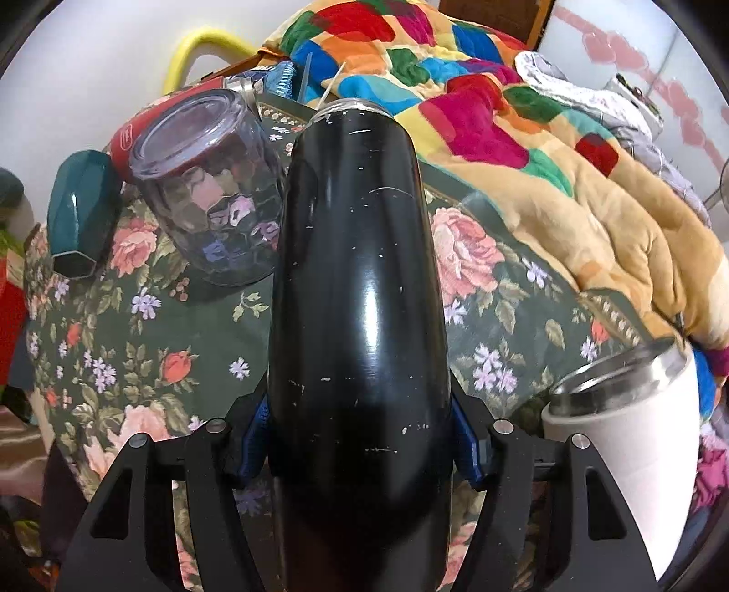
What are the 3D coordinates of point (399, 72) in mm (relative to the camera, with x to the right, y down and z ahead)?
(84, -439, 403)

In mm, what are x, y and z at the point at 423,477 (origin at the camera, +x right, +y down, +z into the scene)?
(18, 46, 62)

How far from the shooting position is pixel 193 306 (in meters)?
0.141

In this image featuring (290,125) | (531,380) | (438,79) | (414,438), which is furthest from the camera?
(438,79)

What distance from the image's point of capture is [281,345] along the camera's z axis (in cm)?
8.1

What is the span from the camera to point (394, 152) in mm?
99

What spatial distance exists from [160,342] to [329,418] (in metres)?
0.126

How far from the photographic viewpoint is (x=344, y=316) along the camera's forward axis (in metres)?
0.074

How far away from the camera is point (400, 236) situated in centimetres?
8.5

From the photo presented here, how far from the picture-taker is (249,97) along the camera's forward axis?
156 mm

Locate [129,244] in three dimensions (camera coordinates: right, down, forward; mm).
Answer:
(-172, -43, 161)

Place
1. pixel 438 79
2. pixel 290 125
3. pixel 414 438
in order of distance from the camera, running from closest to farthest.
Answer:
pixel 414 438 → pixel 290 125 → pixel 438 79

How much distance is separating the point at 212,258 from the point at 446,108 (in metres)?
0.349

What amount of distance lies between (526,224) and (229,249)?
304mm

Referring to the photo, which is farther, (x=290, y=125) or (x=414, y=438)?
(x=290, y=125)

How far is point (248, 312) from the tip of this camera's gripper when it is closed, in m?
0.065

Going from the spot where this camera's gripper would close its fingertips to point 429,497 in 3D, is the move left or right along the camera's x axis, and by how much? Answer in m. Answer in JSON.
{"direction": "right", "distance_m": 0.019}

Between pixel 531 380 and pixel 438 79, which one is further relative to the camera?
pixel 438 79

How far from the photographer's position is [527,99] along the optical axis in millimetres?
363

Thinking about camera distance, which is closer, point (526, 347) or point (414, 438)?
point (414, 438)

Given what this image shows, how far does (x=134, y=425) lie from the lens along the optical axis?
11.6cm

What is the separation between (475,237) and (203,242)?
0.469 ft

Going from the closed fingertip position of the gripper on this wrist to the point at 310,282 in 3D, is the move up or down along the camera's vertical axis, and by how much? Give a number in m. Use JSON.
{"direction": "up", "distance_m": 0.042}

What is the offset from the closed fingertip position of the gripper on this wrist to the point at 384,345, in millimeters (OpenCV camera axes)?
(6, -25, -58)

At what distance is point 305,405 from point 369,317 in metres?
0.029

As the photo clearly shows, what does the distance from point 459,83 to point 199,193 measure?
1.603 ft

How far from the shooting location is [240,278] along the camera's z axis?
14.0 centimetres
